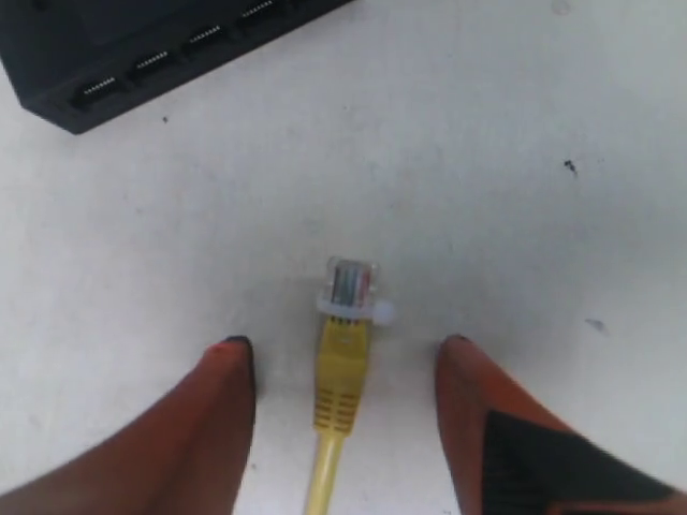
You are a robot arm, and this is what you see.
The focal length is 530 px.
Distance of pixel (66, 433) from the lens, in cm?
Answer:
12.9 cm
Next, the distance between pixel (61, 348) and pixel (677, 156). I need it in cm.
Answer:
15.8 cm
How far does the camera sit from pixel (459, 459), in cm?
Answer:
10.1 cm
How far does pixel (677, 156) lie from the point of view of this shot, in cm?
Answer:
13.1 cm
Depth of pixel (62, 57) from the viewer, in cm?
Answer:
11.4 cm
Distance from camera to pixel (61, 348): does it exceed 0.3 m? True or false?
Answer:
false
